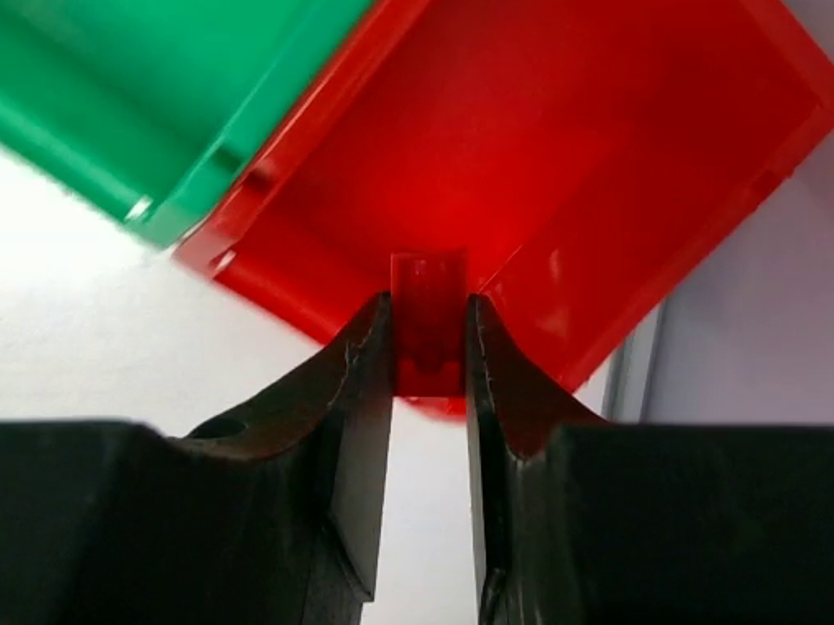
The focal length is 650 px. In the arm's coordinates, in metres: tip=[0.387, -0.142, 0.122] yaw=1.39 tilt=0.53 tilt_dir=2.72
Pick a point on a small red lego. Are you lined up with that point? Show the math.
Small red lego: pixel (429, 305)
Going straight down, the gripper lands at: (430, 308)
Offset right in the picture ≈ -0.001 m
Offset up in the picture ≈ 0.005 m
Picture right, in the arm's axes = (cos(yaw), sin(yaw)) = (cos(1.39), sin(1.39)) = (0.180, 0.984)
Picture up, in the arm's axes = (-sin(yaw), cos(yaw)) = (-0.984, 0.180)
Move = offset right * picture right + offset up * picture up = -0.001 * (0.180, 0.984) + 0.005 * (-0.984, 0.180) = (-0.005, 0.000) m
Target = tip + move = (0.387, -0.142) + (-0.005, 0.000) = (0.382, -0.142) m
Distance to move = sqrt((-0.005)^2 + 0.000^2) = 0.005 m
Lined up (within 0.02 m)? 0.005 < 0.02, so yes
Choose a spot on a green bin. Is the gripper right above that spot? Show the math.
Green bin: pixel (163, 18)
Going straight down, the gripper lands at: (430, 308)
Offset right in the picture ≈ -0.079 m
Offset up in the picture ≈ 0.060 m
Picture right, in the arm's axes = (cos(yaw), sin(yaw)) = (cos(1.39), sin(1.39)) = (0.180, 0.984)
Picture up, in the arm's axes = (-sin(yaw), cos(yaw)) = (-0.984, 0.180)
Move = offset right * picture right + offset up * picture up = -0.079 * (0.180, 0.984) + 0.060 * (-0.984, 0.180) = (-0.073, -0.067) m
Target = tip + move = (0.387, -0.142) + (-0.073, -0.067) = (0.314, -0.209) m
Distance to move = sqrt((-0.073)^2 + (-0.067)^2) = 0.099 m
Lined up (within 0.02 m)? 0.099 >= 0.02, so no
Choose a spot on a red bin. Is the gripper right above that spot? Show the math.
Red bin: pixel (572, 117)
Going straight down, the gripper lands at: (430, 308)
Offset right in the picture ≈ 0.065 m
Offset up in the picture ≈ 0.022 m
Picture right, in the arm's axes = (cos(yaw), sin(yaw)) = (cos(1.39), sin(1.39)) = (0.180, 0.984)
Picture up, in the arm's axes = (-sin(yaw), cos(yaw)) = (-0.984, 0.180)
Move = offset right * picture right + offset up * picture up = 0.065 * (0.180, 0.984) + 0.022 * (-0.984, 0.180) = (-0.010, 0.068) m
Target = tip + move = (0.387, -0.142) + (-0.010, 0.068) = (0.377, -0.074) m
Distance to move = sqrt((-0.010)^2 + 0.068^2) = 0.069 m
Lined up (within 0.02 m)? 0.069 >= 0.02, so no
